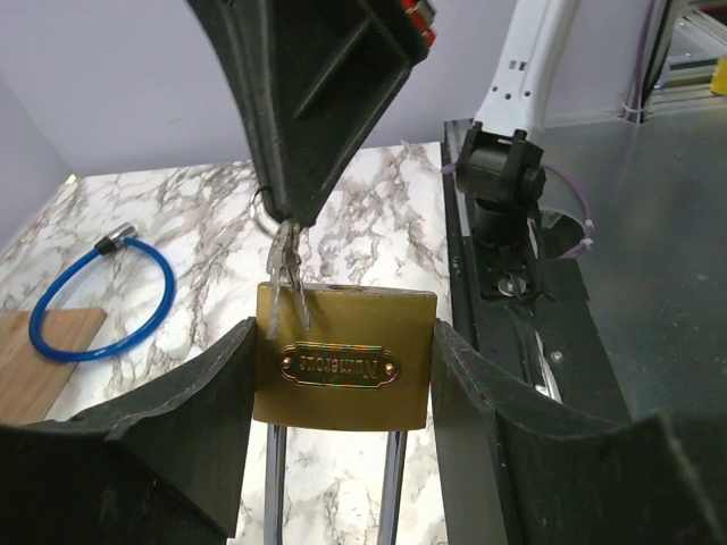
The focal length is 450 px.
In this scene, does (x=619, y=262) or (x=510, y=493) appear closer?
(x=510, y=493)

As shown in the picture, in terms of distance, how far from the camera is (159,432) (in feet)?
0.232

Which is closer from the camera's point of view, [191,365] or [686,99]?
[191,365]

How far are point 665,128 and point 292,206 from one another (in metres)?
0.750

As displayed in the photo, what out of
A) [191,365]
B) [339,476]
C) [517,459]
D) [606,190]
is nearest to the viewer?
[517,459]

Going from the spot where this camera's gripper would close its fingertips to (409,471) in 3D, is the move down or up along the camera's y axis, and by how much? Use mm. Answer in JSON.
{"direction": "down", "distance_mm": 149}

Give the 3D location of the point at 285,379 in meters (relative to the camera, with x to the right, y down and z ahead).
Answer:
(-0.025, 0.031, 0.137)

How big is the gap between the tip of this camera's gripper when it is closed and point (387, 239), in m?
0.458

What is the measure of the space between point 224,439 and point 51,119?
954 mm

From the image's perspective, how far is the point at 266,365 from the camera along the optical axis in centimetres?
13.7

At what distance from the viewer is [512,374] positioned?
43.6cm

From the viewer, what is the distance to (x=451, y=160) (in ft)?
2.333

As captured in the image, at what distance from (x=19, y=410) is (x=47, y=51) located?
23.24 inches

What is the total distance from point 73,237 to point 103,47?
31.4 cm

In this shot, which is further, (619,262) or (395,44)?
(619,262)

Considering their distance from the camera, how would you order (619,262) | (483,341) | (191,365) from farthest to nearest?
(619,262) > (483,341) > (191,365)

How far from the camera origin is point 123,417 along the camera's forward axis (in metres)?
0.071

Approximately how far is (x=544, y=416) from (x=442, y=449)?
5.1cm

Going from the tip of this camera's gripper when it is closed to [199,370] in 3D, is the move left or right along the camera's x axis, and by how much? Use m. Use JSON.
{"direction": "left", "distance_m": 0.031}

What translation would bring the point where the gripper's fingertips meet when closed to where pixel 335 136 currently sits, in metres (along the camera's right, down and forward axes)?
(-0.005, -0.069, 0.010)

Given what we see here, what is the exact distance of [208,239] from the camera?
2.166ft

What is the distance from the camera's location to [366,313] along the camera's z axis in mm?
136

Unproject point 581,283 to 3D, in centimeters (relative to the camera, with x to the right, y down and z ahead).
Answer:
(24.0, 0.6, 49.6)

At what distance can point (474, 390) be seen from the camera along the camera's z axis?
8.9 cm

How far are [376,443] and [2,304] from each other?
583 mm

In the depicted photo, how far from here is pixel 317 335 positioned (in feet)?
0.447

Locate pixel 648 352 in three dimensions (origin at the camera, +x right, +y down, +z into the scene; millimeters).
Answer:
(273, 72, 427)
